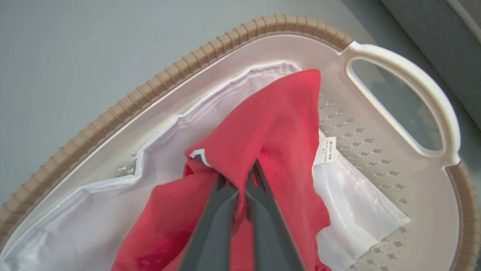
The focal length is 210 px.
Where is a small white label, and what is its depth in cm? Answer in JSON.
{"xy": [327, 142], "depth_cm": 22.9}
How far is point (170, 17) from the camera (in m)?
0.288
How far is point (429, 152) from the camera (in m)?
0.159
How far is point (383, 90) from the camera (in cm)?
31.8
